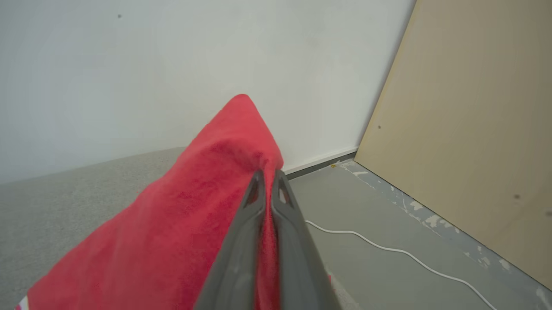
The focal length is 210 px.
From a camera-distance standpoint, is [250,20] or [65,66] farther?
[250,20]

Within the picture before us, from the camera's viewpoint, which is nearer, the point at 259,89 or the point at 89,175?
the point at 89,175

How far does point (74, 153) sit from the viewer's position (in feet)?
1.409

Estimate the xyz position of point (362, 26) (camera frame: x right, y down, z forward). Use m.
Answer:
(0.267, -0.454, 0.650)

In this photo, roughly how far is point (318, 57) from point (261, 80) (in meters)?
0.195

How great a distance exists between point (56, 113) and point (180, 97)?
0.228 metres

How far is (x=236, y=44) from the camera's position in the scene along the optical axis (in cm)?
49.0

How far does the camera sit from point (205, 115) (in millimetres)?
540

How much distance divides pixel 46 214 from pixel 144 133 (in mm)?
294

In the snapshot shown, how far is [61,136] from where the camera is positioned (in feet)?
1.331

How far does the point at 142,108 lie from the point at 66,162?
0.191 metres

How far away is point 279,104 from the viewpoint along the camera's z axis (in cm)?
64.2

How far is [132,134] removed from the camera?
1.554 ft

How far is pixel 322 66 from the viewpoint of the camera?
25.71 inches

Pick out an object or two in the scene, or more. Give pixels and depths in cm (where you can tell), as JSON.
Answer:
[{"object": "beige board", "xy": [474, 107]}, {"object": "grey floor", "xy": [387, 223]}, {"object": "white cable", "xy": [398, 250]}, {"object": "white wall", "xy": [172, 65], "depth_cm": 44.5}, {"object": "garment", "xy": [172, 223]}]

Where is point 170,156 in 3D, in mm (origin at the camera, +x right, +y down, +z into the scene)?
(-195, -27, 385)

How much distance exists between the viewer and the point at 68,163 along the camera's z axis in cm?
43.2

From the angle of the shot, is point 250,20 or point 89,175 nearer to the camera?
point 89,175
